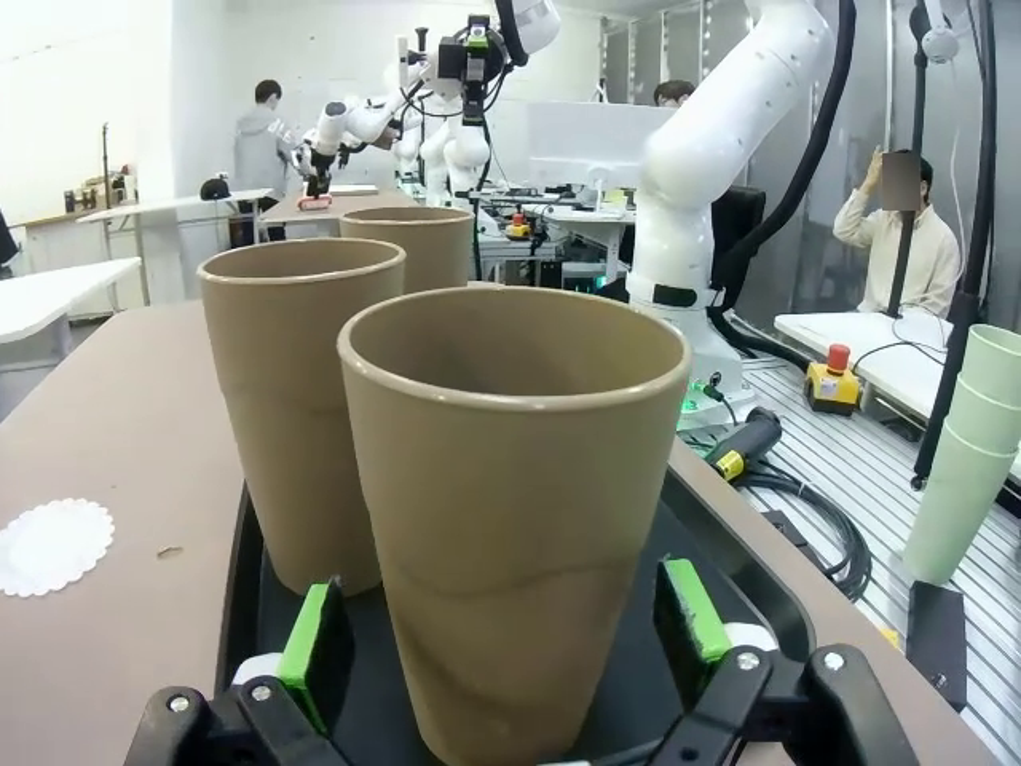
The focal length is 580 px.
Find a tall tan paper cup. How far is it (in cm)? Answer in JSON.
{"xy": [516, 410], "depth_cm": 10.4}
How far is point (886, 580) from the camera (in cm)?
46.4
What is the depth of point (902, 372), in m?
0.807
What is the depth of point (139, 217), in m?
2.968
